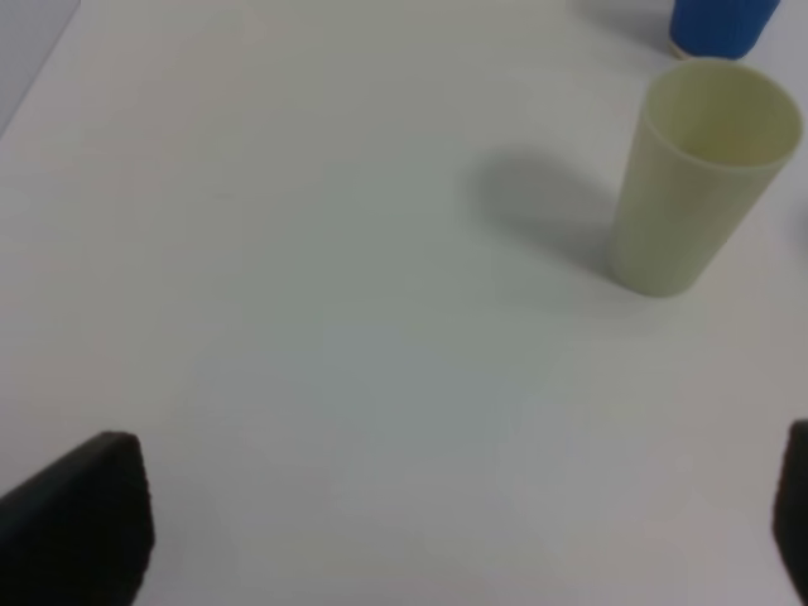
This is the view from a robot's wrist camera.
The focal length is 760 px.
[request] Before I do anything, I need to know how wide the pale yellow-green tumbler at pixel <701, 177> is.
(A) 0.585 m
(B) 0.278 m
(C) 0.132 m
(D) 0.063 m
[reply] D
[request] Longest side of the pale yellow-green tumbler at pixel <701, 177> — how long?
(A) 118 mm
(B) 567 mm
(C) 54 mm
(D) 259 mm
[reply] A
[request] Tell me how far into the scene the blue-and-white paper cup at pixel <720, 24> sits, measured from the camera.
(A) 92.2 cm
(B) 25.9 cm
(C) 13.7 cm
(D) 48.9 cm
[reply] D
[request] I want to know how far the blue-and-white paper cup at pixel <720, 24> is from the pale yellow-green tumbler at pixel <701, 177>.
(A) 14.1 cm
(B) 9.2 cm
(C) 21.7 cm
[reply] C
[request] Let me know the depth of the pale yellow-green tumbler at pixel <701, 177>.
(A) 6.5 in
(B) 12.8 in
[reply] B
